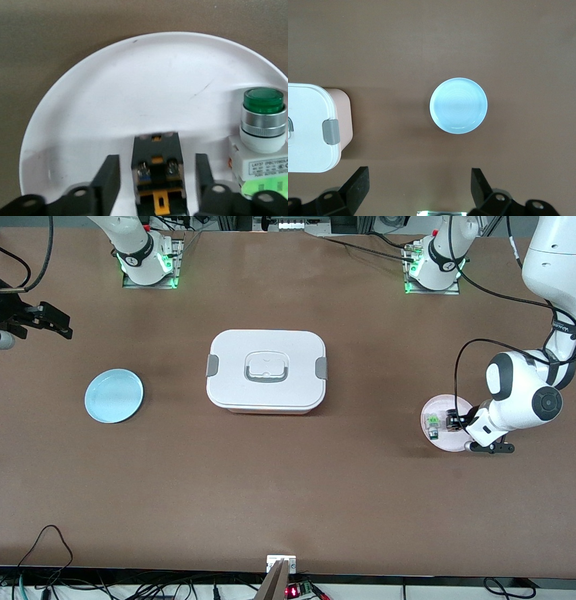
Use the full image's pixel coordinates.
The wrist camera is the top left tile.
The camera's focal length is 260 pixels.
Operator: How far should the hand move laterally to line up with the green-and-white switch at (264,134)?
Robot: 62 millimetres to the right
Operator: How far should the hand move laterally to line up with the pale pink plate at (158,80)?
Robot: 1 millimetre to the right
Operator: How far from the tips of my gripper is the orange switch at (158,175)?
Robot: Around 17 millimetres
